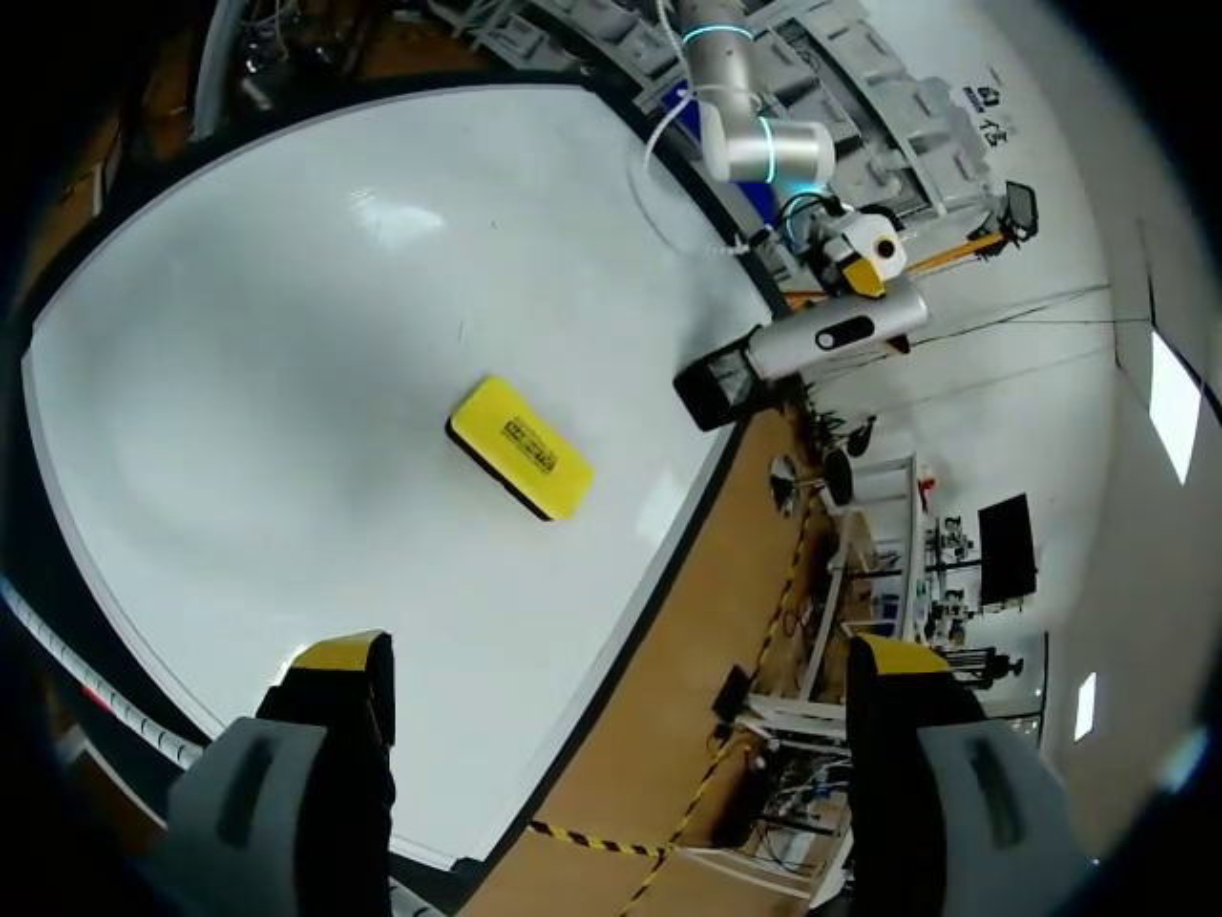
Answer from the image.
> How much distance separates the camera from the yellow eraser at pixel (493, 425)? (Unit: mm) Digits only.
261
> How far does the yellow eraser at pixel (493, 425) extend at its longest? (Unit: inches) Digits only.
4.2
